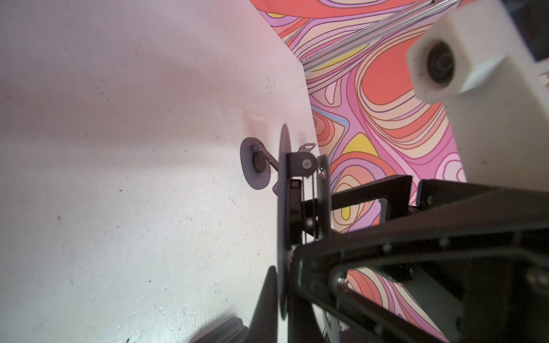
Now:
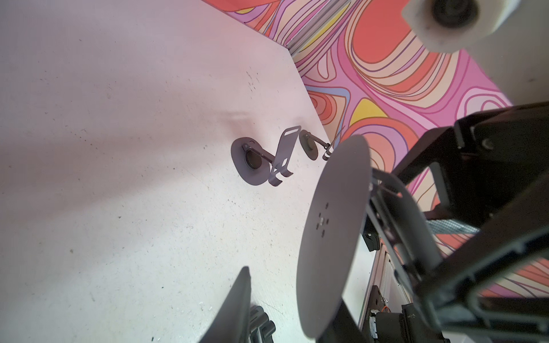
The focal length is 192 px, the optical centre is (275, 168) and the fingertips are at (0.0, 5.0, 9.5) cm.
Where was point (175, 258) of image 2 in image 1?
[169, 250]
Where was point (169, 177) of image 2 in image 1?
[179, 159]
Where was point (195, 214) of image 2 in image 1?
[197, 206]
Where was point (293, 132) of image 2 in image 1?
[309, 148]
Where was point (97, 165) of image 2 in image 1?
[109, 126]
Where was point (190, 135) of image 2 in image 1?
[207, 121]
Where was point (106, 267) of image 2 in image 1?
[95, 246]
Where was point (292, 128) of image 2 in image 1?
[309, 144]
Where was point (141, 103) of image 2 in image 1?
[168, 71]
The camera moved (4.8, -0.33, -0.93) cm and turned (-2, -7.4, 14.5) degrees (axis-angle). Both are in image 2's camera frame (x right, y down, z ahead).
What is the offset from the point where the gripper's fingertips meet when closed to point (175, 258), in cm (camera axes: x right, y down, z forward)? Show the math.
In image 1: (169, 250)
Lens distortion: small
With the camera's turn undone = (169, 250) rotated by (2, 7.4, -14.5) degrees = (221, 257)
Disparity in x = 221 - 175 = 46 px
Pixels from centre = 221 - 275 = -54 px
Depth = (focal length * move right - pixels from centre * move ahead) / disparity = (192 * 4.8 - (-54) * (-0.93)) / 46 = (921.6 - 50.22) / 46 = 871.38 / 46 = 18.9 cm
Right of the camera ~ -9.8 cm
Down from the camera ~ 8.4 cm
From the fingertips = (right, down, depth) - fingertips = (-9.8, 8.4, 18.9) - (0.0, 5.0, 9.5) = (-9.8, 3.4, 9.4) cm
If I closed now, would that point be between the fingertips? no
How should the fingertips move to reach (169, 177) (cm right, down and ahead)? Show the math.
In image 1: (179, 159)
Lens distortion: small
With the camera's turn undone = (179, 159) rotated by (2, 7.4, -14.5) degrees = (208, 173)
Disparity in x = 208 - 169 = 39 px
Pixels from centre = 208 - 275 = -67 px
Depth = (focal length * move right - pixels from centre * move ahead) / disparity = (192 * 4.8 - (-67) * (-0.93)) / 39 = (921.6 - 62.31) / 39 = 859.29 / 39 = 22.0 cm
Right of the camera = (x - centre x) * depth / focal length = (169 - 275) * 22.0 / 192 = -12.1 cm
Down from the camera = (y - centre y) * depth / focal length = (177 - 168) * 22.0 / 192 = 1.0 cm
From the fingertips = (right, down, depth) - fingertips = (-12.1, 1.0, 22.0) - (0.0, 5.0, 9.5) = (-12.1, -4.0, 12.5) cm
If I closed now, would that point be between the fingertips? no
